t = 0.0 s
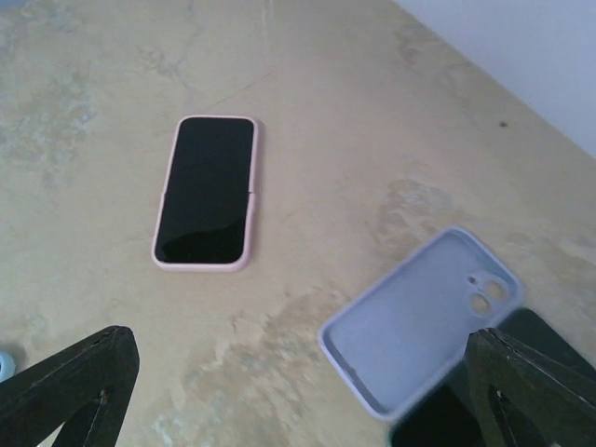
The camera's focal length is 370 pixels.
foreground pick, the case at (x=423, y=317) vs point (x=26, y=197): case at (x=423, y=317)
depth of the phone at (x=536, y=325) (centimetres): 26.3
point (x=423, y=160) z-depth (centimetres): 33.8
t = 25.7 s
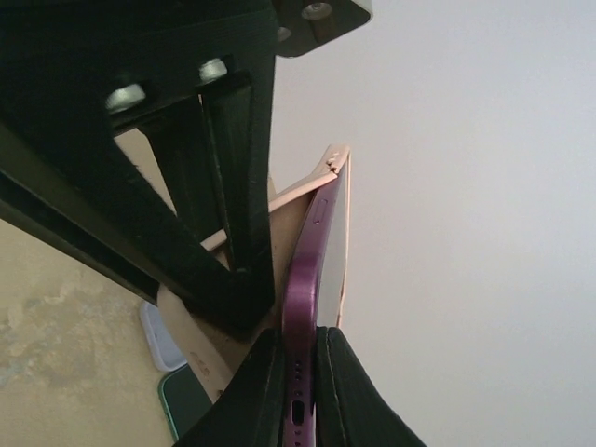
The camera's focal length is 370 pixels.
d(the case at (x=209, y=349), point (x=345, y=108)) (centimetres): 52.9
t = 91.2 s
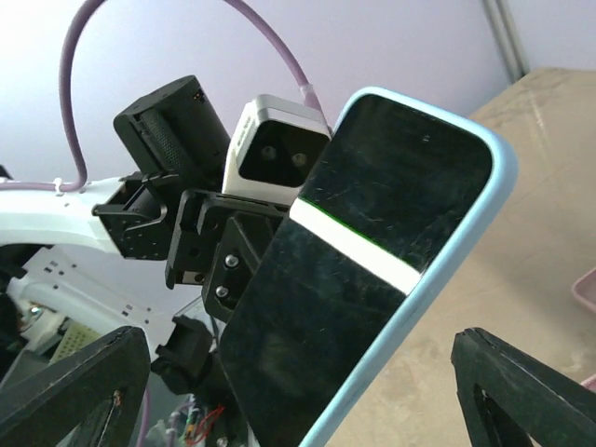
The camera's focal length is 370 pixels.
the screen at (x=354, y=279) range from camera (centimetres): 12.9
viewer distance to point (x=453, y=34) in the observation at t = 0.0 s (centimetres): 40.0
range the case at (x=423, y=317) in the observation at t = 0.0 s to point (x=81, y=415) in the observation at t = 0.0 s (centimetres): 23.9
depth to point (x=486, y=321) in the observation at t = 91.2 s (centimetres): 40.4
